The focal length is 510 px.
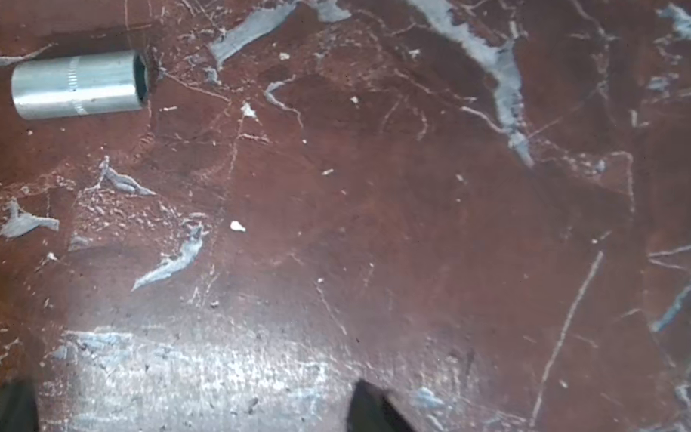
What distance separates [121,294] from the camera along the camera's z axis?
19.1cm

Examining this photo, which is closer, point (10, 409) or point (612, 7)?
point (10, 409)

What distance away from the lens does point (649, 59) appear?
19.4cm

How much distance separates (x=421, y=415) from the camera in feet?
0.705

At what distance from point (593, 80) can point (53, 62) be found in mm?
181

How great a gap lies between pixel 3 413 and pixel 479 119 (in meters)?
0.163

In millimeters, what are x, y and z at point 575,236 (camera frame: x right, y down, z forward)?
(71, 3, 205)

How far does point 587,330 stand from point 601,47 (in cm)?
8.8

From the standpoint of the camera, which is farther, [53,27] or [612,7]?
[612,7]

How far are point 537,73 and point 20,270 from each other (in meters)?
0.201

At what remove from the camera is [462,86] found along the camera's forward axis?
189 millimetres

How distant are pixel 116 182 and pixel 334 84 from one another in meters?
0.088

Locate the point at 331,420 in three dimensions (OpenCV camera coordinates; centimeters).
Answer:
(-0.9, 6.9, 21.2)

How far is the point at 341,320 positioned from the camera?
8.00 inches

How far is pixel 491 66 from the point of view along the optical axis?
18.8cm

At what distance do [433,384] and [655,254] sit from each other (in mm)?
81

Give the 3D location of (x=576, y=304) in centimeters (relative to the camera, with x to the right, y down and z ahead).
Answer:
(7.2, 2.5, 21.1)

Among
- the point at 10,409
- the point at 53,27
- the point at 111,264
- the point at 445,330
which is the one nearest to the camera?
the point at 10,409

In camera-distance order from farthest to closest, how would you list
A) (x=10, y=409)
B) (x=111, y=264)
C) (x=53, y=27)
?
1. (x=111, y=264)
2. (x=53, y=27)
3. (x=10, y=409)

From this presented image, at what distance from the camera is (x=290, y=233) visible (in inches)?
7.62

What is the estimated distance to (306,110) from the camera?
184 millimetres

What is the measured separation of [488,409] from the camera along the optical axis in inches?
8.53
